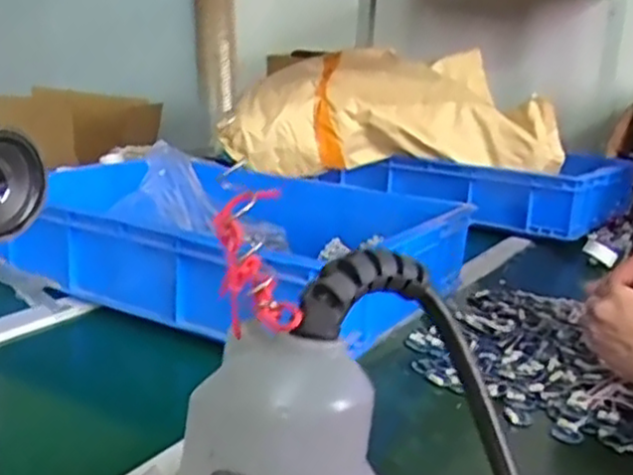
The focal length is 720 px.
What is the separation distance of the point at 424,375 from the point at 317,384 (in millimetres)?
659

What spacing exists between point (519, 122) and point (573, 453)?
924 mm

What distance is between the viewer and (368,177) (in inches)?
60.89

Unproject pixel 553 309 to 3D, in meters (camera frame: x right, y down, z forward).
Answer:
(0.319, 0.098, 0.990)

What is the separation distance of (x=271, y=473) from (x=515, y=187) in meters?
1.235

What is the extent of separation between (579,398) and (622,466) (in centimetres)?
7.9

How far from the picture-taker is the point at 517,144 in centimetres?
149.7

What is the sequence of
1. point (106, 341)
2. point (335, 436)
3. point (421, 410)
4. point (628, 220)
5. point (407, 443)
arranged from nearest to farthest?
1. point (335, 436)
2. point (407, 443)
3. point (421, 410)
4. point (106, 341)
5. point (628, 220)

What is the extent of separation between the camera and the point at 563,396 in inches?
28.76

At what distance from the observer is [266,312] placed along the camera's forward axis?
145 mm

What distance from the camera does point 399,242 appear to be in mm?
901

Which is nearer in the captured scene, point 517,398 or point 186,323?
point 517,398

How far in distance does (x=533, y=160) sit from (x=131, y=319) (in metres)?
1.005

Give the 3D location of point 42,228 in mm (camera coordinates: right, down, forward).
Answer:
(-343, -12, 879)

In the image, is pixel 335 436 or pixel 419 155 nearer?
pixel 335 436

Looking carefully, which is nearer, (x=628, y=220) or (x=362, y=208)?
(x=362, y=208)

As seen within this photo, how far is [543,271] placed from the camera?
1.309 m

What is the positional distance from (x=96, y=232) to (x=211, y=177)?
0.440 m

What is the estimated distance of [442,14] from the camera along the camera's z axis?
2.501 m

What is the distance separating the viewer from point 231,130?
4.675 feet

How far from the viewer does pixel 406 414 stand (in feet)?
2.196

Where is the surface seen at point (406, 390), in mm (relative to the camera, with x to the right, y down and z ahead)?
(91, 155, 733)

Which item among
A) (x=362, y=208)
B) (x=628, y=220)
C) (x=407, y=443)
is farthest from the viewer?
(x=628, y=220)
